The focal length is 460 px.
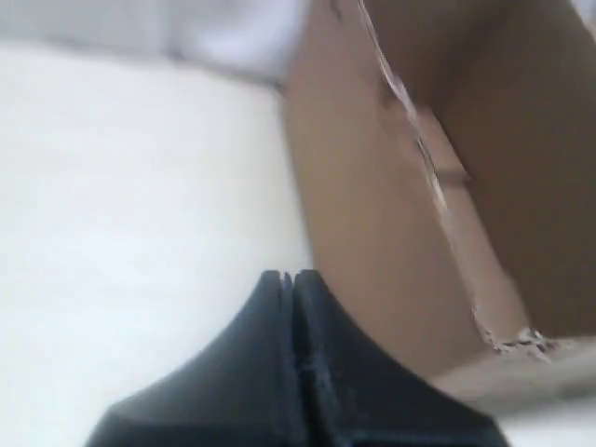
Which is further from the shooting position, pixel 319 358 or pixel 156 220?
pixel 156 220

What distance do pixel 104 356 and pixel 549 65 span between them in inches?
18.01

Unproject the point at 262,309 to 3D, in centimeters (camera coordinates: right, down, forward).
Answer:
(-0.7, 2.2, 9.3)

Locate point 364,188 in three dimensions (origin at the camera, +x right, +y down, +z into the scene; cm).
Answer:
(4.9, -1.0, 33.2)

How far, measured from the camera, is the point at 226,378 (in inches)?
2.62

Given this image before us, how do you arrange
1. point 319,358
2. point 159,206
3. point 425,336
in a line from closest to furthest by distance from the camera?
point 319,358
point 425,336
point 159,206

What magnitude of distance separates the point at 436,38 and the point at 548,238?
8.89 inches

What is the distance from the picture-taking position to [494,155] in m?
0.495

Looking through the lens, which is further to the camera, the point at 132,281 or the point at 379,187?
the point at 132,281

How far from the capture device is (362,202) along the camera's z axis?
13.24 inches

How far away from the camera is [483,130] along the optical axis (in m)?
0.505

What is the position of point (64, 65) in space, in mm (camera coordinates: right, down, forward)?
(-258, -153, 515)

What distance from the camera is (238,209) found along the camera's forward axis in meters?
0.476

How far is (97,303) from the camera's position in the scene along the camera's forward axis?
39.0 cm

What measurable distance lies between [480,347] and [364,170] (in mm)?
150

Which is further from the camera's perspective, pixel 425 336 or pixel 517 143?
pixel 517 143

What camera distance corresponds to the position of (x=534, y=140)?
1.447 feet

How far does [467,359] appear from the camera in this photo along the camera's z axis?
0.753 feet

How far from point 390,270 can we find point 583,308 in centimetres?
21.9

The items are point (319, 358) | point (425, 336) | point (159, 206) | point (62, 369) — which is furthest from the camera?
point (159, 206)

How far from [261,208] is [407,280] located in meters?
0.234

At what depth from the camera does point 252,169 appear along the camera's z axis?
0.511 m
